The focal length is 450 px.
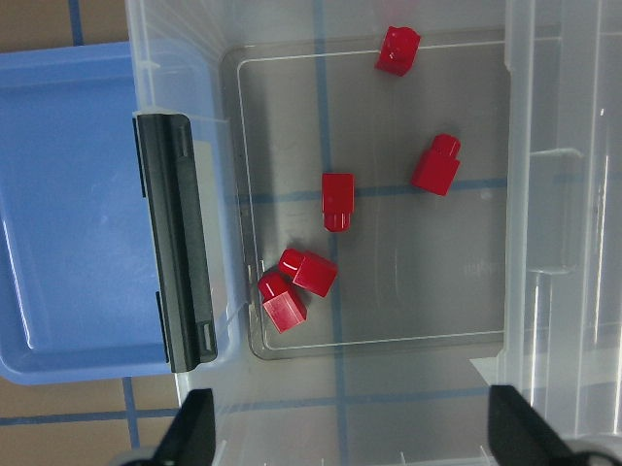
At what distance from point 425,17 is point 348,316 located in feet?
1.004

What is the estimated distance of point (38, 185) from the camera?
0.458 metres

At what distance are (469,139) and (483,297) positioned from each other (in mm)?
168

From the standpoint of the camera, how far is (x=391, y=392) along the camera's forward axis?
0.503 metres

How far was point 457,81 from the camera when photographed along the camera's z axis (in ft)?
1.458

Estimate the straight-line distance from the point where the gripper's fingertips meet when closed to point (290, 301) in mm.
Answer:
288

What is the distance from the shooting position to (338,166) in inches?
18.04

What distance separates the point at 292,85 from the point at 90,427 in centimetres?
43.6

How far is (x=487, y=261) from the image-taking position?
47.6 centimetres

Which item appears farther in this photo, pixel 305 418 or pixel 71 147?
pixel 305 418

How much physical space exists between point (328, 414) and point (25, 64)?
46.8cm

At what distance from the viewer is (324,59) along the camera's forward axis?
0.440 m

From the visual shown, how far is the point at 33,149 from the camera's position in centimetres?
45.2

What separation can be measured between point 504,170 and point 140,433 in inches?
19.32

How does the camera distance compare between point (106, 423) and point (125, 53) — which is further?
point (106, 423)

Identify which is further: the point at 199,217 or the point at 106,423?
the point at 106,423

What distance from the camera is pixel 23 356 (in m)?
0.478

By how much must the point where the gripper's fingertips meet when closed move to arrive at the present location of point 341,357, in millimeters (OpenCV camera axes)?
(18, 78, 334)

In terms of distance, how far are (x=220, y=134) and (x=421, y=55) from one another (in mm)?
210

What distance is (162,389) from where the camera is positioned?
0.500 meters

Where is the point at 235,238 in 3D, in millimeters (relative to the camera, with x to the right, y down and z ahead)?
(-80, 4, 461)

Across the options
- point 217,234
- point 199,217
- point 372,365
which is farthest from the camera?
point 372,365

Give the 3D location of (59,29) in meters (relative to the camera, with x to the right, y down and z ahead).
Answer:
(-0.246, -0.199, 0.435)

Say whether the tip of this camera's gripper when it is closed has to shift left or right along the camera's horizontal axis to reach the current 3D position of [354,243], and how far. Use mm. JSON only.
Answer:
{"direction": "right", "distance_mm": 30}

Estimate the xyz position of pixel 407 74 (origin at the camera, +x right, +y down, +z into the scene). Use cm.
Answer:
(9.2, -15.8, 44.3)

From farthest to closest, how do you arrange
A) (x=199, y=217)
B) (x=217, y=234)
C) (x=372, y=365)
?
(x=372, y=365) > (x=217, y=234) > (x=199, y=217)

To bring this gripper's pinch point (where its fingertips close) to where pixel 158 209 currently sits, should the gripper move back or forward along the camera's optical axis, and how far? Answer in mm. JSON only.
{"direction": "forward", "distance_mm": 134}
